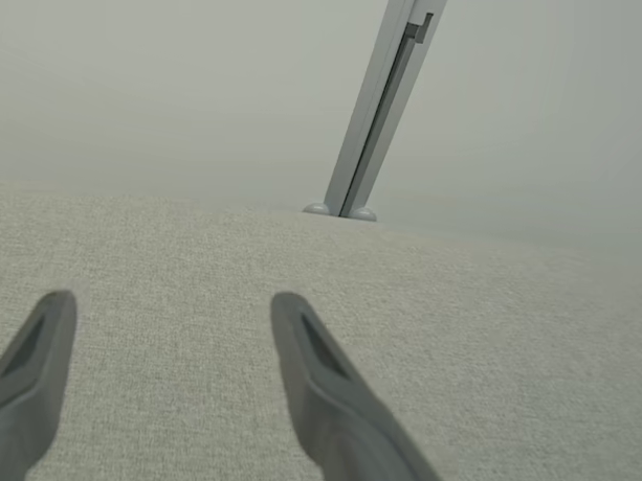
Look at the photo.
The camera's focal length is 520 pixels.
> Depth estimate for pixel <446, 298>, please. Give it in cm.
36.7 centimetres.
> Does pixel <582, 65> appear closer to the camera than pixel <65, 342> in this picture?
No.
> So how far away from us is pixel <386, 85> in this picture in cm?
70.4 centimetres.
